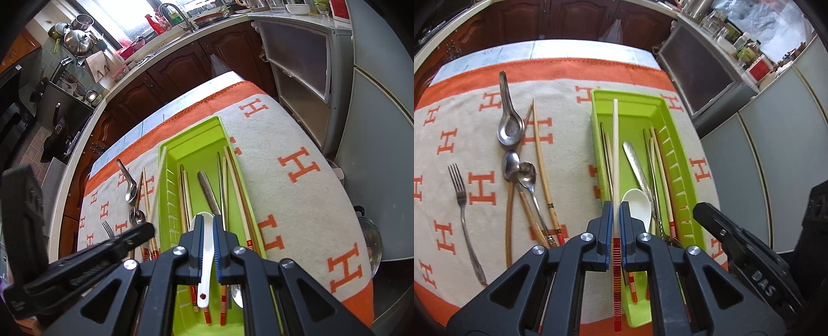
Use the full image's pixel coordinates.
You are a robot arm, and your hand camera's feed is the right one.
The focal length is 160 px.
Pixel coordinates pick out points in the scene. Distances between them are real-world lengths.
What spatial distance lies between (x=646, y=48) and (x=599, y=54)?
2.569 ft

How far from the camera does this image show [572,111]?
22.9 cm

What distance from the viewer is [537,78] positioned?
0.766 feet

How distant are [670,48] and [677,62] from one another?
0.454 feet

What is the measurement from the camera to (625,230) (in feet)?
0.28

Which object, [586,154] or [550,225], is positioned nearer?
[550,225]

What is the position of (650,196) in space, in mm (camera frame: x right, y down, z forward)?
(44, 45, 204)

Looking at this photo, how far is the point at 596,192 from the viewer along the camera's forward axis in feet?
0.64

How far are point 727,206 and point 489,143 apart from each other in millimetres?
734

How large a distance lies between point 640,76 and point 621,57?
0.08m

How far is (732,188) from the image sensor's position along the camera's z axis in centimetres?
48.8

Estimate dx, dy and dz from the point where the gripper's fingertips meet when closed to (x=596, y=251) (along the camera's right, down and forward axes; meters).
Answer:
(-0.010, 0.012, -0.056)

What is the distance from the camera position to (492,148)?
0.17 metres

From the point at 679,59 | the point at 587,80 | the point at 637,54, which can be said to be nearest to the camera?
the point at 587,80

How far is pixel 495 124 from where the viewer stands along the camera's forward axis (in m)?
0.18

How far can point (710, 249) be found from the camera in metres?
0.21

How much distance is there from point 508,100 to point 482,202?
0.15m

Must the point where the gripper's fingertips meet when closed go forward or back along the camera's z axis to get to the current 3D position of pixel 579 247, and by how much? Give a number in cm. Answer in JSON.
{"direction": "back", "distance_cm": 5.9}

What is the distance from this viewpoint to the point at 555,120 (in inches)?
8.44

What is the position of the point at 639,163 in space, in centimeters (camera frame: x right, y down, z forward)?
(3.1, 0.2, 22.0)

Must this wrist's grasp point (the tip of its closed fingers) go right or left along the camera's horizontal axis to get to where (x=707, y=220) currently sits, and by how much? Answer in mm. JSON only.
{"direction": "right", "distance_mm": 79}

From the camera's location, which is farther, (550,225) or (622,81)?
(622,81)

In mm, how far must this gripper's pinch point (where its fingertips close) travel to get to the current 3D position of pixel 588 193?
71

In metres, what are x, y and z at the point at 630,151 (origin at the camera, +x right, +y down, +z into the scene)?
(0.019, -0.016, 0.224)

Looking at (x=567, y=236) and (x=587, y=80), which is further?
(x=587, y=80)

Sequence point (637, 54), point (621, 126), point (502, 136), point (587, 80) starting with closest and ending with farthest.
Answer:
1. point (502, 136)
2. point (621, 126)
3. point (587, 80)
4. point (637, 54)
